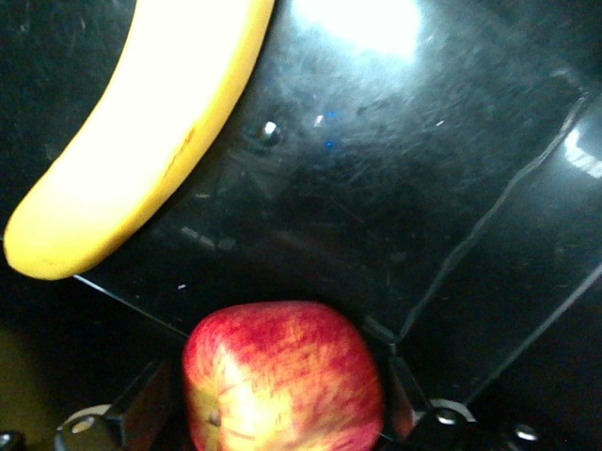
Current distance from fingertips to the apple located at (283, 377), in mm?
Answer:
48 millimeters
